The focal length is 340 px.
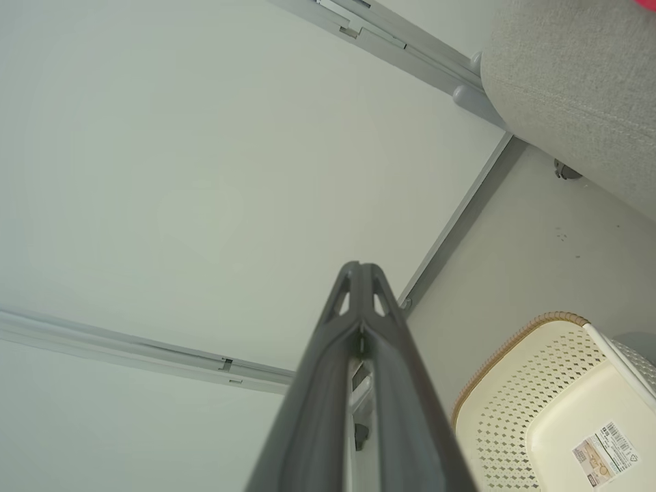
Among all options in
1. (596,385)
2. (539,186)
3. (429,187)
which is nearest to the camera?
(596,385)

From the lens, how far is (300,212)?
831 millimetres

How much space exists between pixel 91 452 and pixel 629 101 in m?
1.20

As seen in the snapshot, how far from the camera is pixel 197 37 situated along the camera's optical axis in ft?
2.11

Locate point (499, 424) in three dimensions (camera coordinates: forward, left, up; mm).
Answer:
(520, -276, -288)

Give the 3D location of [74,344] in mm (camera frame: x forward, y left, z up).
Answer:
(923, 681, -266)

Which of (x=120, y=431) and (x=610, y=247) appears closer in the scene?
(x=610, y=247)

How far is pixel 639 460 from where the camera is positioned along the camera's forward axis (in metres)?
0.38

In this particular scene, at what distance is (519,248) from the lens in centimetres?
69.6

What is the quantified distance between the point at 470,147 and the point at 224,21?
56.5cm

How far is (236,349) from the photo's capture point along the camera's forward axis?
3.527 feet

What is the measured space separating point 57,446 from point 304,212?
2.825ft

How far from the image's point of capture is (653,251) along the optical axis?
0.44 m

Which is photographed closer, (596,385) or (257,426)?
(596,385)

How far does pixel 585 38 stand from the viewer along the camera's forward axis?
0.809 ft

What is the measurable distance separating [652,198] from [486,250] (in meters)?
0.60

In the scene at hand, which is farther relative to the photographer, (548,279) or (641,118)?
(548,279)

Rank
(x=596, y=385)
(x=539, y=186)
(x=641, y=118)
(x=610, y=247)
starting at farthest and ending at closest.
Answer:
(x=539, y=186), (x=610, y=247), (x=596, y=385), (x=641, y=118)

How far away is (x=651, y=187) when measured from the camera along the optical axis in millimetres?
210

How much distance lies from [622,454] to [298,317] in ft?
2.52

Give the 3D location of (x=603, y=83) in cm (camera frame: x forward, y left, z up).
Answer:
(22.8, -20.2, 12.0)

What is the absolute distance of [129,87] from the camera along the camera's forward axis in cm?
68.7

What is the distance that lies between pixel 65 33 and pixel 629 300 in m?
1.07
